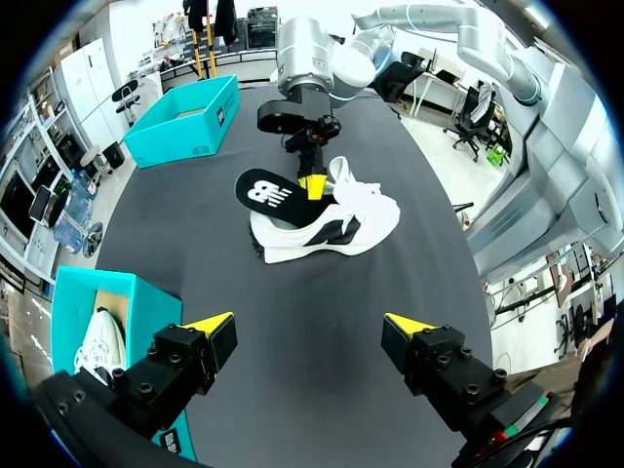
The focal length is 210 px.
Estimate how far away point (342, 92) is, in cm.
32.8
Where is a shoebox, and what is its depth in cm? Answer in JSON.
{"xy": [185, 126], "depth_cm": 39.7}
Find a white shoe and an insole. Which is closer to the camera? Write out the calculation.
White shoe: at (363, 216), depth ≈ 35.0 cm
Insole: at (263, 190), depth ≈ 27.6 cm
Depths: 27.6 < 35.0
Closer to the camera: insole
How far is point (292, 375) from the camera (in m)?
0.27
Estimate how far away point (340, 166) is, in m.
0.30
